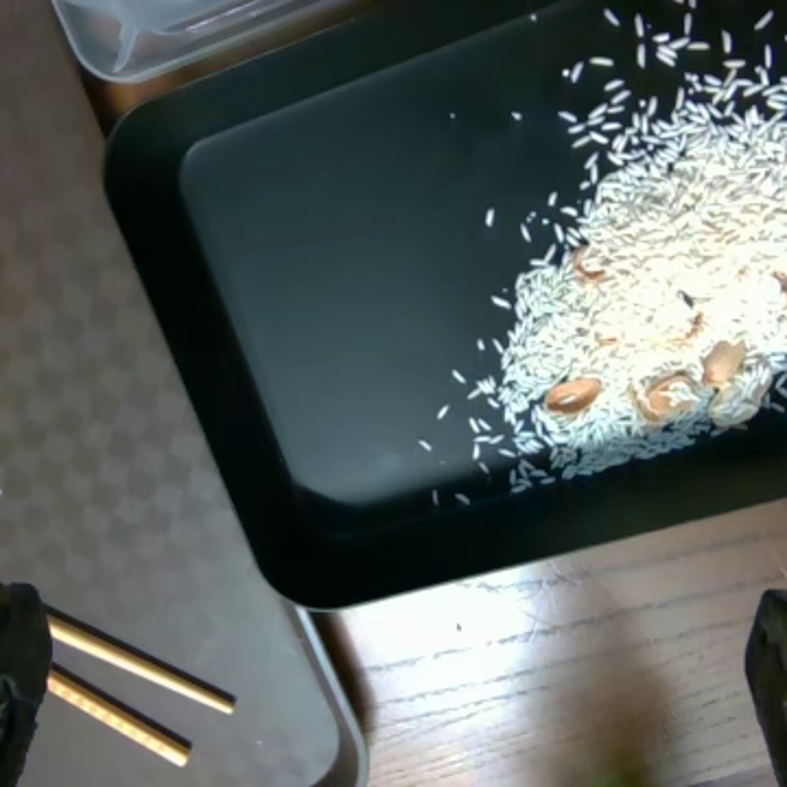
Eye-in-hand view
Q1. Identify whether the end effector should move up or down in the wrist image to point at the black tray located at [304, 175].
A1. I'd say up.

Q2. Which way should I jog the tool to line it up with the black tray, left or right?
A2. The answer is left.

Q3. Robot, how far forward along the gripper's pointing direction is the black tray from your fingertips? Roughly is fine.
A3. Approximately 197 mm.

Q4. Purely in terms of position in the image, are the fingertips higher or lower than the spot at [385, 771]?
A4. In the image, the fingertips appear higher than the spot at [385, 771].

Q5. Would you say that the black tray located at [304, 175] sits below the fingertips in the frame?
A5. No.

